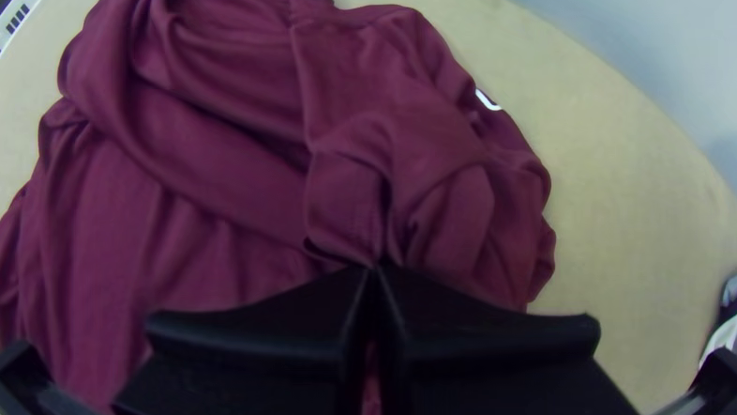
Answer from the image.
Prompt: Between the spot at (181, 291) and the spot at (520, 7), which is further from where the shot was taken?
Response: The spot at (520, 7)

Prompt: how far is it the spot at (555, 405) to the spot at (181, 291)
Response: Around 17.1 cm

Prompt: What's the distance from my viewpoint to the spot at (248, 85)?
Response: Around 14.7 cm

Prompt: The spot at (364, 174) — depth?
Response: Around 11.1 cm

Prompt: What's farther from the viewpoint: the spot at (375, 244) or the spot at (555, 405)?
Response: The spot at (375, 244)

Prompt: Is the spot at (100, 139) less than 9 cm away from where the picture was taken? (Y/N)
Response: N

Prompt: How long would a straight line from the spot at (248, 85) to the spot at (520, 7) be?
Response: Around 22.4 cm

